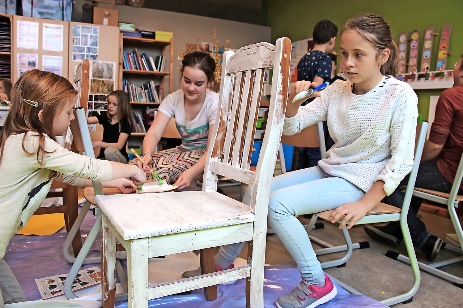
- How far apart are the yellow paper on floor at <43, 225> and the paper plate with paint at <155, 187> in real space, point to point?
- Around 1.17 m
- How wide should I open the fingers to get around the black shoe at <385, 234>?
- Around 0.12 m
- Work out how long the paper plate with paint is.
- Around 0.17 m
